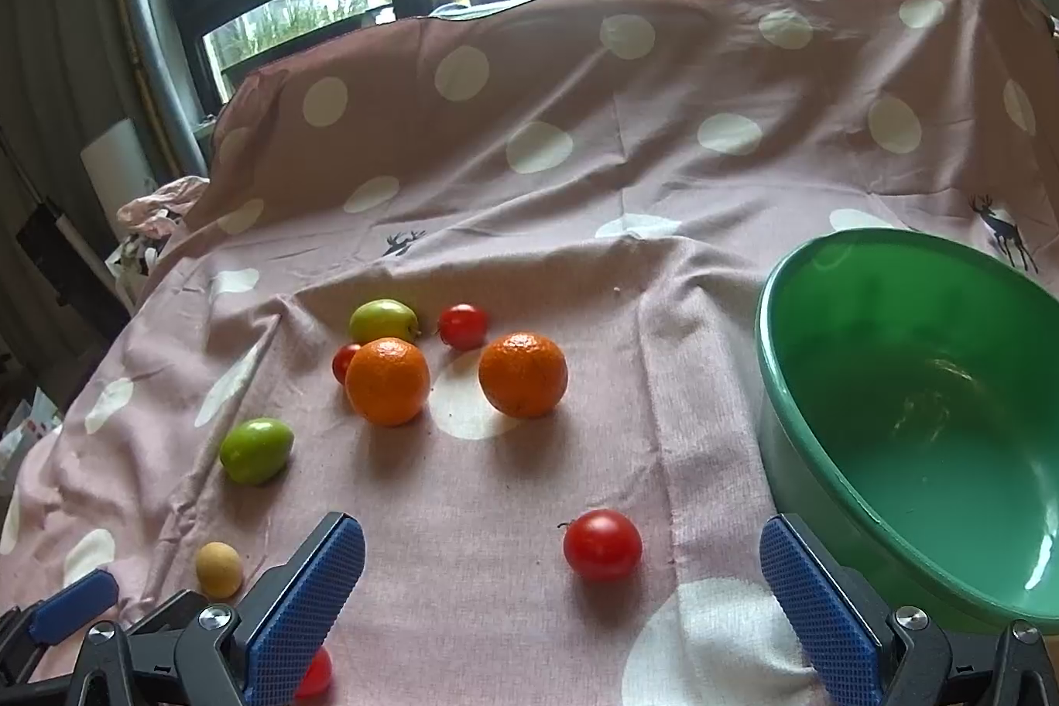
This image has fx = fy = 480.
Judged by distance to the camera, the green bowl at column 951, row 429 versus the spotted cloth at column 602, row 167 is closer.
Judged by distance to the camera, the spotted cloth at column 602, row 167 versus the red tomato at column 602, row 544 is farther.
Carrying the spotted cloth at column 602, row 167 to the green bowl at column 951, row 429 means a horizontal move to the right in the frame.
